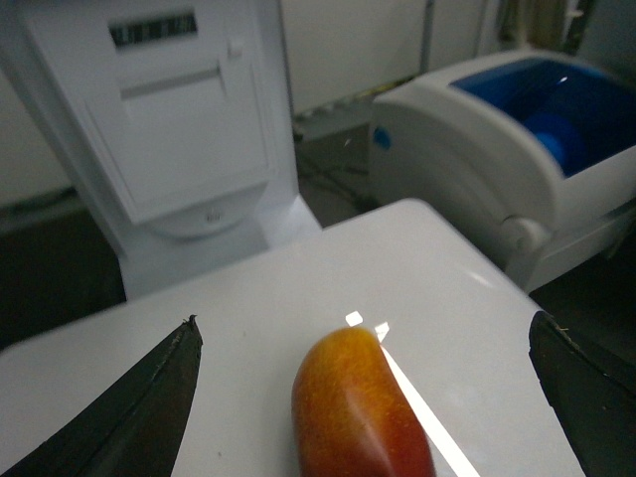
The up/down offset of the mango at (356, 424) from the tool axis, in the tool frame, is 8 centimeters down.
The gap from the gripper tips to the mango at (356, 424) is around 9 centimeters.
